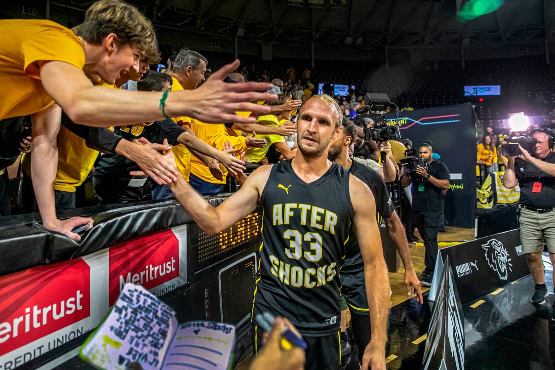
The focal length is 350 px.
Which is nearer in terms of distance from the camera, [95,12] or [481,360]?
[95,12]

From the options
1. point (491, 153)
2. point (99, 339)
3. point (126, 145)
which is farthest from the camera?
point (491, 153)

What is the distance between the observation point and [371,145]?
204 inches

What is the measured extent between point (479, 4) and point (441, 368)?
61.4ft

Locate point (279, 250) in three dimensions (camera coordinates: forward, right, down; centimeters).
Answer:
(190, 1, 36)

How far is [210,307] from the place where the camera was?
2656 millimetres

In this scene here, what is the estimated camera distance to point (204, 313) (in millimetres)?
2568

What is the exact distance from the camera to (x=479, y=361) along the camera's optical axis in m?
3.10

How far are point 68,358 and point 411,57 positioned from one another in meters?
21.4

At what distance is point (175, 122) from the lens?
302 cm

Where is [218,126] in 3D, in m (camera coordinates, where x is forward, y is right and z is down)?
(3.62, -0.62, -0.61)

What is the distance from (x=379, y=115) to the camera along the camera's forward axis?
4404mm

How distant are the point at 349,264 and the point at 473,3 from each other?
59.1 feet

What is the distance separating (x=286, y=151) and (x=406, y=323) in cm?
241

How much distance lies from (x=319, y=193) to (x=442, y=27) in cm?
1979

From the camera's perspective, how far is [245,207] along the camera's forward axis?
1.99 m

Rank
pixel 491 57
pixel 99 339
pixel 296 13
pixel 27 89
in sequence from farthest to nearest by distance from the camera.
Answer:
1. pixel 491 57
2. pixel 296 13
3. pixel 27 89
4. pixel 99 339

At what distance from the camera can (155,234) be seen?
7.23 ft

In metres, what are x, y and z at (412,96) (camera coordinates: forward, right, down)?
(19.62, 7.57, -4.97)

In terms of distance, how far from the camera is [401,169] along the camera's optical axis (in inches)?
263

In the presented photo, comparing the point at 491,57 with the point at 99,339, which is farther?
the point at 491,57

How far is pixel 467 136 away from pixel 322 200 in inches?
312

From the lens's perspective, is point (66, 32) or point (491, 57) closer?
point (66, 32)
